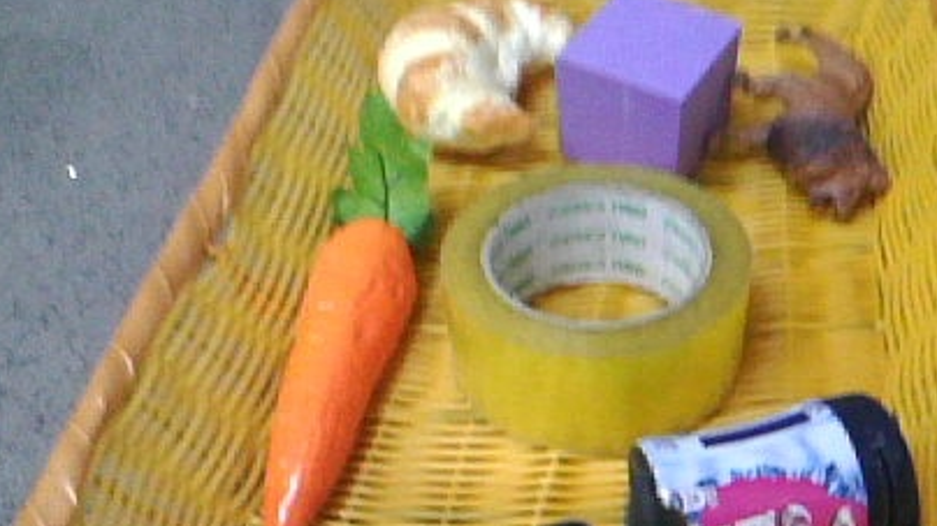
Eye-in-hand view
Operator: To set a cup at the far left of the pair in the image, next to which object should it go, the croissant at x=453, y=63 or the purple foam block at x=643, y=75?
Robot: the croissant
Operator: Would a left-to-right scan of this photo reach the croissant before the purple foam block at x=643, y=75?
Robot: yes
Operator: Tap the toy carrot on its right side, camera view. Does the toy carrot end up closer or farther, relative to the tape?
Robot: farther
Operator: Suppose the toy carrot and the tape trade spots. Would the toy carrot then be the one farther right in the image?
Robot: yes
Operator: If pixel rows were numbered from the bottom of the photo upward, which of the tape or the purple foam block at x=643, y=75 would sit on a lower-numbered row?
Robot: the tape
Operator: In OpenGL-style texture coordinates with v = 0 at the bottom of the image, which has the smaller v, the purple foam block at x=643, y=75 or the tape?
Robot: the tape
